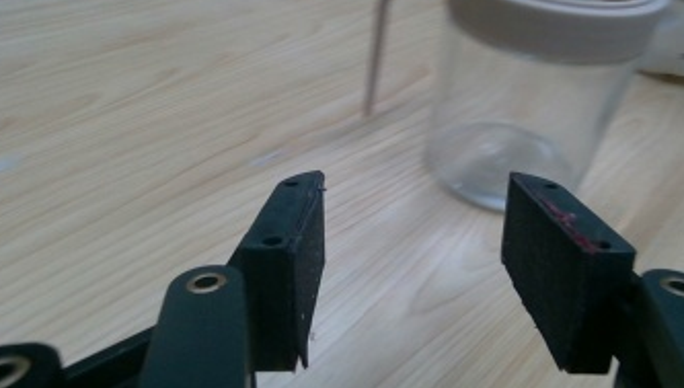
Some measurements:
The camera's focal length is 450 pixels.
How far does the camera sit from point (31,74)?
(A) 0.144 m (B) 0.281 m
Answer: B
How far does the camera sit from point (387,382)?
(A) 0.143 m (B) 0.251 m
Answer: A
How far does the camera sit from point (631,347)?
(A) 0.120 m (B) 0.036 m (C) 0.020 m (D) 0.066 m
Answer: D
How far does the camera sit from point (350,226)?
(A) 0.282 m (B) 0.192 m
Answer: B
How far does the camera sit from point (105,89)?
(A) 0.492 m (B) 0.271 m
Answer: B
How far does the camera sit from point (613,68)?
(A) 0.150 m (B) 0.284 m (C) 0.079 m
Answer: A
